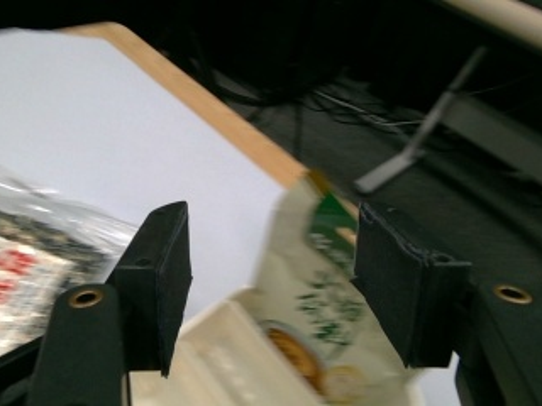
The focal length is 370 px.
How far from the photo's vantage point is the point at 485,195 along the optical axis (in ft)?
5.808

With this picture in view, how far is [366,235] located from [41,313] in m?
0.280

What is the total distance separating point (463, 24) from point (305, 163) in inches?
30.09

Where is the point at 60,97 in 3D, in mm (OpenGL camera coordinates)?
(-280, 141, -464)

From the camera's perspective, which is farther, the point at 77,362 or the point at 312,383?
the point at 312,383

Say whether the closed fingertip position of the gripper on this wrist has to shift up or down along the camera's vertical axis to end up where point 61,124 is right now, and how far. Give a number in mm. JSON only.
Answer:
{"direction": "up", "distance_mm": 104}

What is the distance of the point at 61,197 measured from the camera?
0.364 metres

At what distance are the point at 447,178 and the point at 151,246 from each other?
191.4 cm

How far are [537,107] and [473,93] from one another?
283 millimetres

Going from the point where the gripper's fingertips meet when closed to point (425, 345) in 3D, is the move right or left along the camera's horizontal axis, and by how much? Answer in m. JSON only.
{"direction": "right", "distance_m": 0.031}

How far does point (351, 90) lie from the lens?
6.952ft

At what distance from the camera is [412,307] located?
0.076 m

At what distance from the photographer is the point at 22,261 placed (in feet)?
0.964

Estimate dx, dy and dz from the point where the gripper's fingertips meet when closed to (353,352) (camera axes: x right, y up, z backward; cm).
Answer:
(5.3, -9.1, -13.2)

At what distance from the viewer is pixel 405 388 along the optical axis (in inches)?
9.01

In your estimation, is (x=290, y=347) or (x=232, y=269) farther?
(x=232, y=269)

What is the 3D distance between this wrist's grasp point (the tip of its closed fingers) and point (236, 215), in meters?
0.301

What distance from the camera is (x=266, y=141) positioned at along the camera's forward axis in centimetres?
54.0

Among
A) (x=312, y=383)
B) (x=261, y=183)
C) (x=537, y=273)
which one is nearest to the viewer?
(x=312, y=383)

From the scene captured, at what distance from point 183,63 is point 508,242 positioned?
1.574 metres

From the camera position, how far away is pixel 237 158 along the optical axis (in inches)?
18.70

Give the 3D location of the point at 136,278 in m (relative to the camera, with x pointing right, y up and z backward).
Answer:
(-0.025, -0.014, -0.067)

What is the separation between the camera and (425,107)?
1.990 metres

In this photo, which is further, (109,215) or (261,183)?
(261,183)

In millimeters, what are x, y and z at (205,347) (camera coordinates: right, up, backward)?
(-54, -119, -299)

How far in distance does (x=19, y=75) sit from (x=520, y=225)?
1900mm

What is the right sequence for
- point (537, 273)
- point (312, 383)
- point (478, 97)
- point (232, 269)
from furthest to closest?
point (478, 97) → point (537, 273) → point (232, 269) → point (312, 383)
